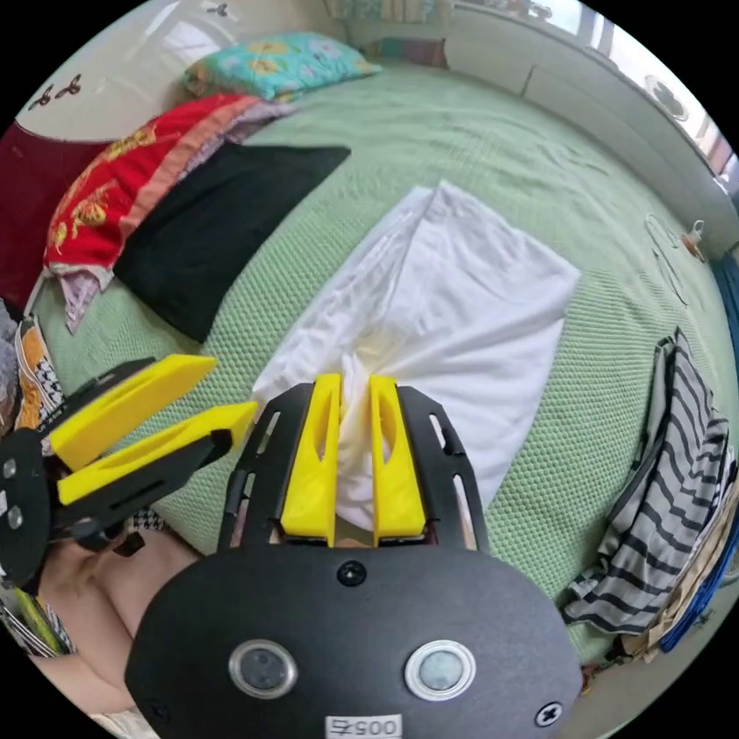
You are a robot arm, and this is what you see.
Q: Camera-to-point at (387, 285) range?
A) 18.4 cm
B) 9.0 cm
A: A)
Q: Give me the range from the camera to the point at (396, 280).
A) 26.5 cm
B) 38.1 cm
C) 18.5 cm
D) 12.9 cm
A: C)
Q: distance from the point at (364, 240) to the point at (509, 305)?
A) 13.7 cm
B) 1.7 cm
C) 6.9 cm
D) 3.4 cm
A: A)
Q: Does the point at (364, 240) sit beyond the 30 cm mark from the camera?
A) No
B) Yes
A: A)
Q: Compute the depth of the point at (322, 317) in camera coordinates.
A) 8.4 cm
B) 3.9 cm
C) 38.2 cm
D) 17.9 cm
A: D)
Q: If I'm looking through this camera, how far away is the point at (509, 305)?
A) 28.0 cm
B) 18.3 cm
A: B)
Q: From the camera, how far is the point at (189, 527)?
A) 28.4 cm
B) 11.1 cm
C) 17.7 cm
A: C)
